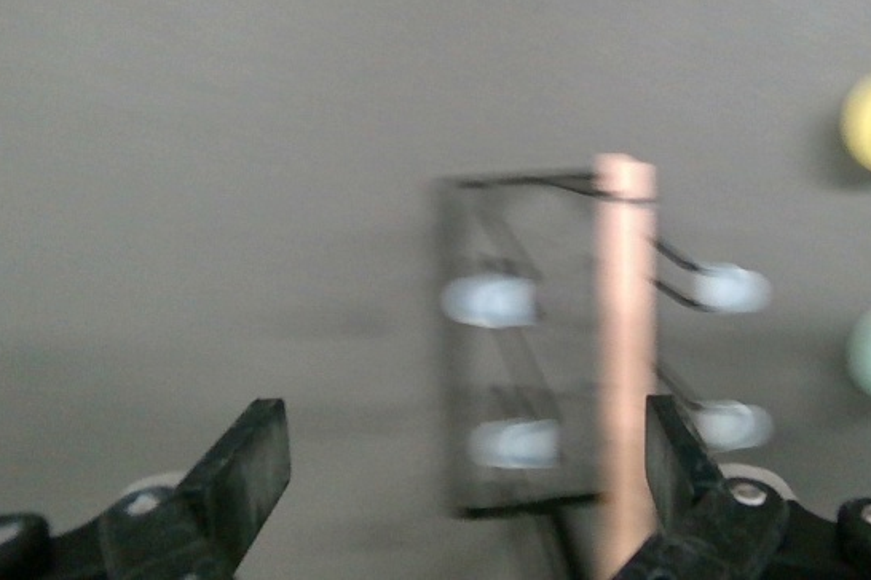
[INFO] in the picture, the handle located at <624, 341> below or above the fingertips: above
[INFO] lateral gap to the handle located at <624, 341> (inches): 2 right
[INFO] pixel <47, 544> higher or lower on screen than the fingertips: lower
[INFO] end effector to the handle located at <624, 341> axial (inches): 4
